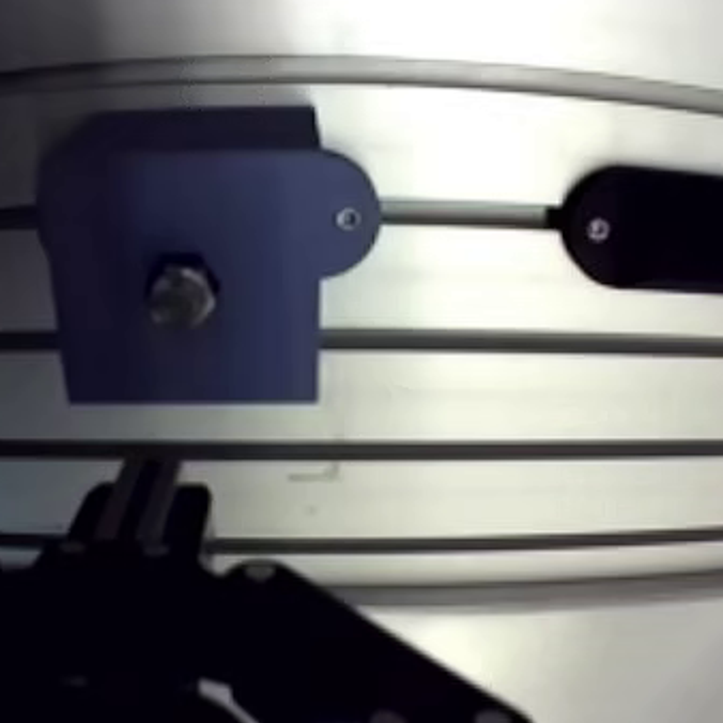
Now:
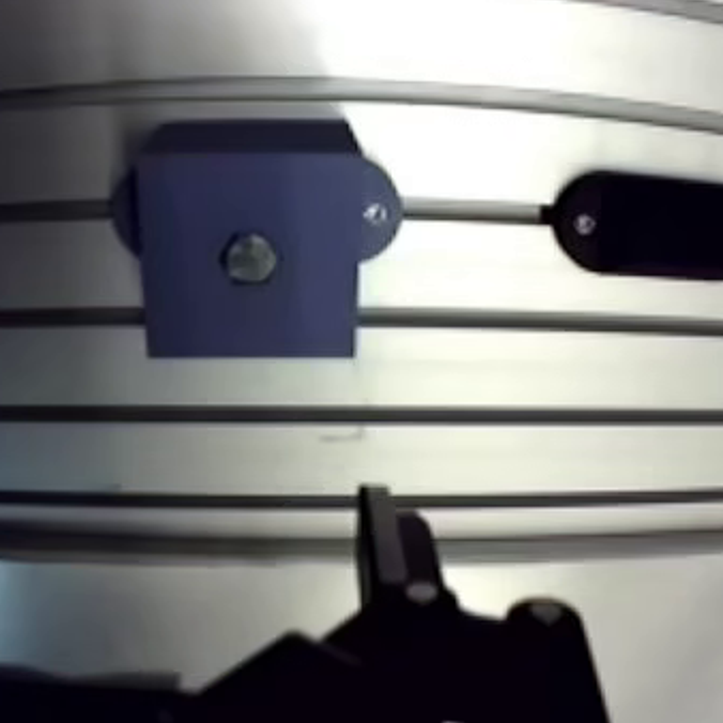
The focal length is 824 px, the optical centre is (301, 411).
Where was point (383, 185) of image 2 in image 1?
[359, 184]
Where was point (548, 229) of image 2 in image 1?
[555, 235]
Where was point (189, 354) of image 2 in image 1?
[117, 399]
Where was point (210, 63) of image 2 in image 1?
[148, 42]
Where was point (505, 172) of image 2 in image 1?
[506, 167]
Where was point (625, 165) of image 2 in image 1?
[647, 159]
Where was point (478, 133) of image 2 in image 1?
[470, 121]
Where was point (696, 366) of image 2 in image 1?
out of view
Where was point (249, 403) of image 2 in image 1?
[206, 437]
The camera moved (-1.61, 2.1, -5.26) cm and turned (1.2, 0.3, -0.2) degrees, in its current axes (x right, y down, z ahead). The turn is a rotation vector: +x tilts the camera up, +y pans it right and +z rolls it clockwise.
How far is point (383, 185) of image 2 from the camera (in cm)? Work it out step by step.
In image 1: (359, 184)
Lens distortion: too large to triangulate
Depth ≈ 32.4 cm
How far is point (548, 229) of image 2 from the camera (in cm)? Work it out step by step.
In image 1: (555, 235)
Lens distortion: too large to triangulate
Depth ≈ 34.0 cm
